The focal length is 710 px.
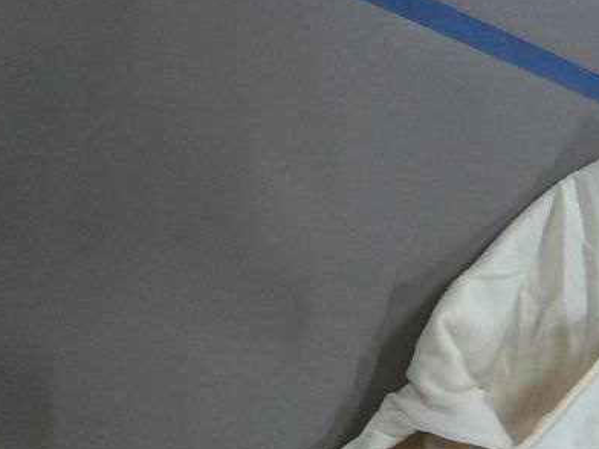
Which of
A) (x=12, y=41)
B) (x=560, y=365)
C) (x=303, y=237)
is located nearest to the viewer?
(x=12, y=41)

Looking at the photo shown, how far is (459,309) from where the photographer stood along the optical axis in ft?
0.72

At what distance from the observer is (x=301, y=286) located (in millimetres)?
212

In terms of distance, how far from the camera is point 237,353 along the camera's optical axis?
0.677 ft

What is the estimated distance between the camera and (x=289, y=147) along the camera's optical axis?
8.31 inches

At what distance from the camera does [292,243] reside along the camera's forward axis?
21.2cm

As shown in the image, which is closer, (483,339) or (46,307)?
(46,307)

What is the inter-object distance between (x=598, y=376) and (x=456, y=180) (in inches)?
3.05

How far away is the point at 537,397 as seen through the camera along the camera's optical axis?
0.23 meters

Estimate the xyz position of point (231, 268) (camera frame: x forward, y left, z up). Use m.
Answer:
(0.206, 0.019, -0.012)

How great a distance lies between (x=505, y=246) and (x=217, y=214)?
0.09 metres

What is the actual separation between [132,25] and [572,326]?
16.9 cm

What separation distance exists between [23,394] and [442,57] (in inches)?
6.16

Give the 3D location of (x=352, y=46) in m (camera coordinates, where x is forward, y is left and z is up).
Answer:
(0.218, -0.016, 0.055)

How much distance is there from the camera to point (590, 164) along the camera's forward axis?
0.779ft

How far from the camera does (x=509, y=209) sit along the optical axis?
0.24 m

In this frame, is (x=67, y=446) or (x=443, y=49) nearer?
(x=67, y=446)

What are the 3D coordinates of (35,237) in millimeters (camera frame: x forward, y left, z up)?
(189, 67, -3)

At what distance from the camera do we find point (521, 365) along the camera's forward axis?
23.2 centimetres

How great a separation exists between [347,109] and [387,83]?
1.6 cm

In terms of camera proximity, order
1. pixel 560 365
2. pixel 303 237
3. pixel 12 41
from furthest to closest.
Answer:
pixel 560 365, pixel 303 237, pixel 12 41

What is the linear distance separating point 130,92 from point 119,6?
0.075 ft

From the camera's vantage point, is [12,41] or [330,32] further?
[330,32]
